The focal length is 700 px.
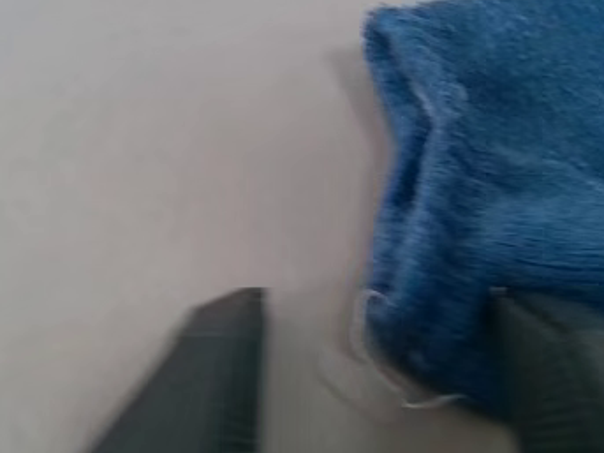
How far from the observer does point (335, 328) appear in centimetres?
10.3

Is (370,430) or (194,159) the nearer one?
(370,430)

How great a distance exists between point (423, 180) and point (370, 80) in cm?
2.9

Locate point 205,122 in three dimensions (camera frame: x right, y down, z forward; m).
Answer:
(-0.018, -0.019, 0.129)

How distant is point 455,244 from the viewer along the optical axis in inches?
4.19

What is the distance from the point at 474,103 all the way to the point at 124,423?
0.279 ft

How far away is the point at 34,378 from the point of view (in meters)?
0.097

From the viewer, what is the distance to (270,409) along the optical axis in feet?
0.313

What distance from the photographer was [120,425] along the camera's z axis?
0.077m

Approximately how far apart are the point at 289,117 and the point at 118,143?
0.102 ft

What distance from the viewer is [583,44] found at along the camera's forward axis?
0.141 m

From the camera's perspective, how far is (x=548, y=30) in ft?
0.462

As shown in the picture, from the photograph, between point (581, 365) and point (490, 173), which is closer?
point (581, 365)

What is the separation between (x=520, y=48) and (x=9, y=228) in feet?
0.325

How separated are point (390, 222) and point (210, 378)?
0.042 meters

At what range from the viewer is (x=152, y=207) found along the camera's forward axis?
0.384 ft

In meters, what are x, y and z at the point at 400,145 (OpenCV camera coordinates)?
(0.017, -0.014, 0.123)

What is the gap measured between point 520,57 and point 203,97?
6.2cm

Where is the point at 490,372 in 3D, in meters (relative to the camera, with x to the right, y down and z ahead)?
(0.028, 0.022, 0.101)

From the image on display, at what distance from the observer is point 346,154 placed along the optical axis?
4.74 inches

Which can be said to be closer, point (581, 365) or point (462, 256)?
point (581, 365)
